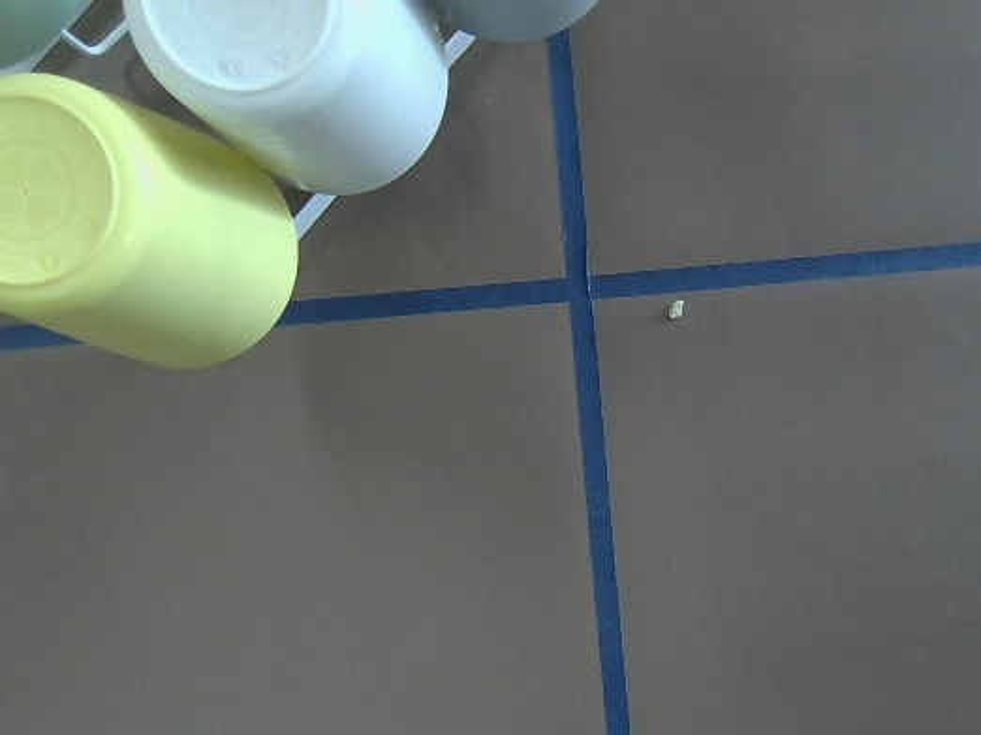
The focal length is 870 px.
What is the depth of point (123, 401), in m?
0.359
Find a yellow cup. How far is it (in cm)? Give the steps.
Location: (147, 243)
Endpoints: (88, 341), (170, 120)
Size in pixels = √((170 - 88)² + (341 - 120)²) = 236 px
Real size ≈ 6.1 cm
Distance from the camera = focal length × real size / size in pixels = 870 × 6.1 / 236 = 22.5 cm
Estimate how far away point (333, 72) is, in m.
0.210
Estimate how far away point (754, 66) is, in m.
0.357
